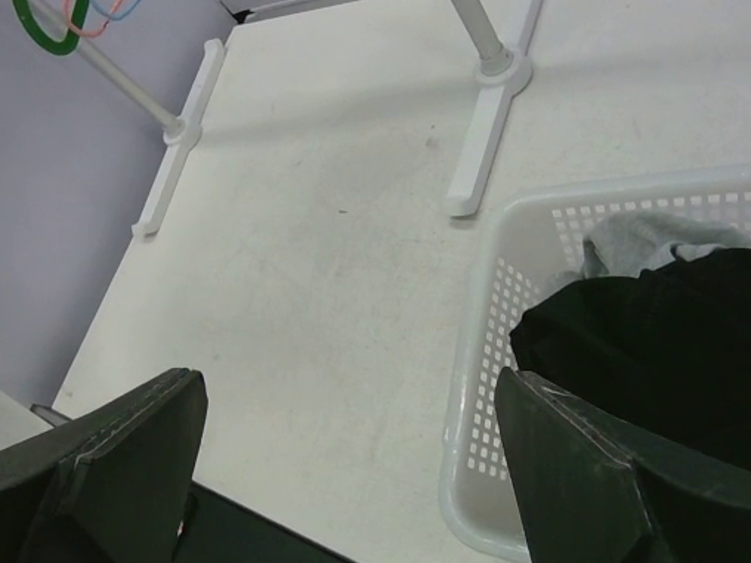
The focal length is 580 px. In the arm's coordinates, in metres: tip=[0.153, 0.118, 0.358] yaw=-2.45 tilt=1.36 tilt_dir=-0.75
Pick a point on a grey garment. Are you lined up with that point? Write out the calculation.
Grey garment: pixel (631, 243)
Going straight down, the gripper lands at: (594, 507)
Gap right in the image ≈ 0.068 m
Gap up in the image ≈ 0.157 m
Image right, in the arm's axes = (cos(yaw), sin(yaw)) = (cos(-2.45), sin(-2.45)) = (-0.770, -0.638)
Image up, in the arm's axes = (-sin(yaw), cos(yaw)) = (0.638, -0.770)
Move = gap right × image right + gap up × image up = 0.068 × (-0.770, -0.638) + 0.157 × (0.638, -0.770) = (0.048, -0.164) m
New position = tip + move = (0.153, 0.118) + (0.048, -0.164) = (0.201, -0.046) m
Distance to move = √(0.048² + (-0.164)²) = 0.171 m
Lined up (within 0.02 m)? 0.171 ≥ 0.02, so no
